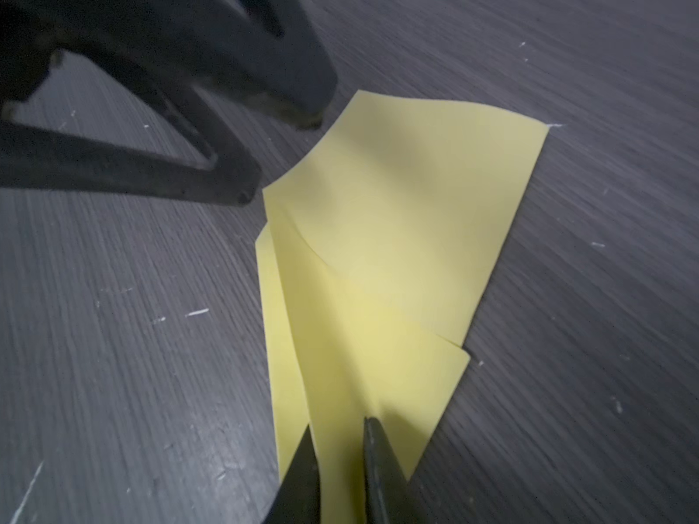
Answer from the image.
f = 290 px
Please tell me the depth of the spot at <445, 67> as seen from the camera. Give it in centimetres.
16.4 cm.

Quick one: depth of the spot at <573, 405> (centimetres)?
9.3 cm.

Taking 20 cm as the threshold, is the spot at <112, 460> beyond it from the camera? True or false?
False.

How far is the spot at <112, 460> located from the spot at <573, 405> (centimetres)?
16.1 cm.

